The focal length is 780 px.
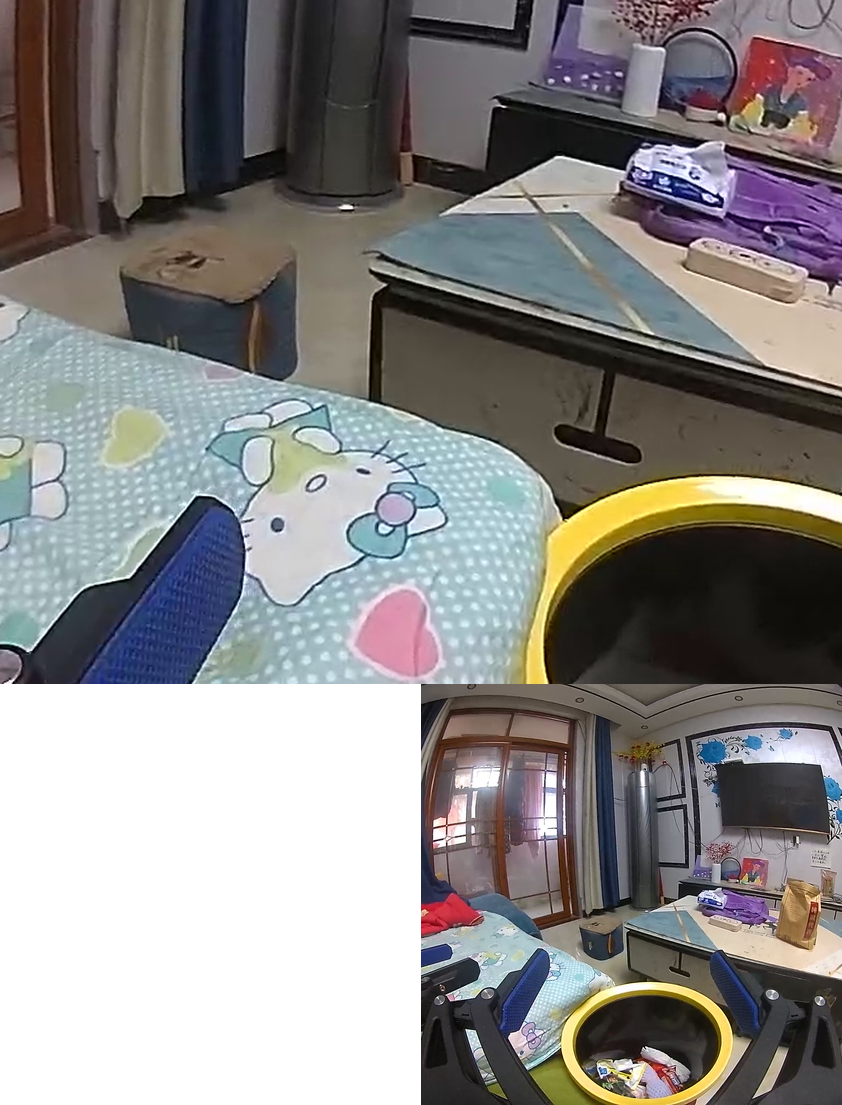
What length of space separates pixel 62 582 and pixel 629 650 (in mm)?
340

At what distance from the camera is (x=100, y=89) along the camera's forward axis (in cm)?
196.6

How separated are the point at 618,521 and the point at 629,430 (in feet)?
1.58

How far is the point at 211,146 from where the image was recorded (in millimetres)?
2210

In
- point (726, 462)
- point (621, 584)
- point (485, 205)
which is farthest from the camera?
point (485, 205)

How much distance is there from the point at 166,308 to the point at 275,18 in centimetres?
149.6

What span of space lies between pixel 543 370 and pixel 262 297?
634mm

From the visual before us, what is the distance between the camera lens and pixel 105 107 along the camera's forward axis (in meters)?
1.99

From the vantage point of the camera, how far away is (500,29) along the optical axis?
2.39 metres

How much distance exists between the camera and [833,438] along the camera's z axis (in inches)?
29.31

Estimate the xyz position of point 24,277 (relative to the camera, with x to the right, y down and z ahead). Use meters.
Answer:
(-1.041, -0.151, 1.851)

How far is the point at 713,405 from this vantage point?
801mm

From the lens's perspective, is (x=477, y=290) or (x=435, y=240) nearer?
(x=477, y=290)

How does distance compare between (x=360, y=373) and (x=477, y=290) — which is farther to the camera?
(x=360, y=373)

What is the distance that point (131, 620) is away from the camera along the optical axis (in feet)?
0.29

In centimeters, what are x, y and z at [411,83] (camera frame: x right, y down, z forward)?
(-5.1, -89.3, 261.8)

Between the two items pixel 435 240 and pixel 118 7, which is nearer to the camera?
pixel 435 240

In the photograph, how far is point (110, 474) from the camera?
0.32m

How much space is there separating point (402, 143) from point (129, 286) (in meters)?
1.54

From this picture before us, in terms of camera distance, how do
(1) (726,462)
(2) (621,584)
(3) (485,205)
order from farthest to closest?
(3) (485,205) > (1) (726,462) > (2) (621,584)

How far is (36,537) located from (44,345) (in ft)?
0.53

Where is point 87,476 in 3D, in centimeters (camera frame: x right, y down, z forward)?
(-14.9, 6.0, 32.0)

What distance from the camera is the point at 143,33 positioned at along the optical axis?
188.6 centimetres
